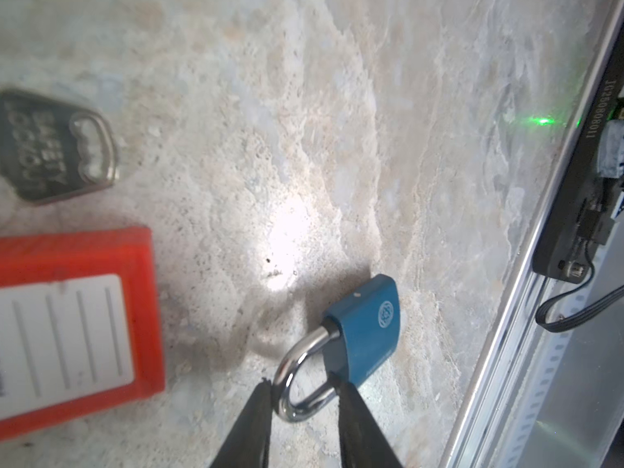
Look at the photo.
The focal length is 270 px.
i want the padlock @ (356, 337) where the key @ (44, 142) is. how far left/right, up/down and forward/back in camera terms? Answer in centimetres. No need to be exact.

8 left, 6 up and 4 back

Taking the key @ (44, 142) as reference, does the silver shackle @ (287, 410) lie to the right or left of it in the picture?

right

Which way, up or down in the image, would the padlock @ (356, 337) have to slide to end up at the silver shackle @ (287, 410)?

down

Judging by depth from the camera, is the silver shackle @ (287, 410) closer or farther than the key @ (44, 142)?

farther

